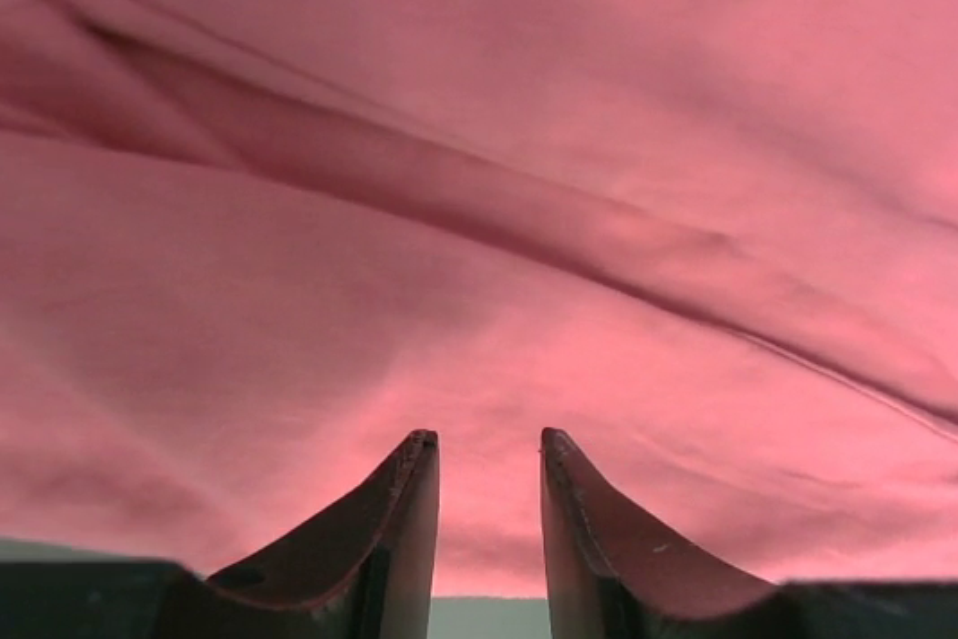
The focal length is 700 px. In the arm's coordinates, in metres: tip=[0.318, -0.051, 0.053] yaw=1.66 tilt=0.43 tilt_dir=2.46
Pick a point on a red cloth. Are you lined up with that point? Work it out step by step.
Red cloth: pixel (474, 194)
Where the gripper would land: (450, 371)
Gap right in the image ≈ 0.007 m
Gap up in the image ≈ 0.045 m
Image right, in the arm's axes = (cos(yaw), sin(yaw)) = (cos(1.66), sin(1.66)) = (-0.089, 0.996)
Image up, in the arm's axes = (-sin(yaw), cos(yaw)) = (-0.996, -0.089)
Move = gap right * image right + gap up * image up = 0.007 * (-0.089, 0.996) + 0.045 * (-0.996, -0.089) = (-0.045, 0.003) m
Goal = tip + move = (0.318, -0.051) + (-0.045, 0.003) = (0.273, -0.048) m
Length of the move = sqrt((-0.045)^2 + 0.003^2) = 0.045 m
Lined up (within 0.02 m)? 0.045 >= 0.02, so no
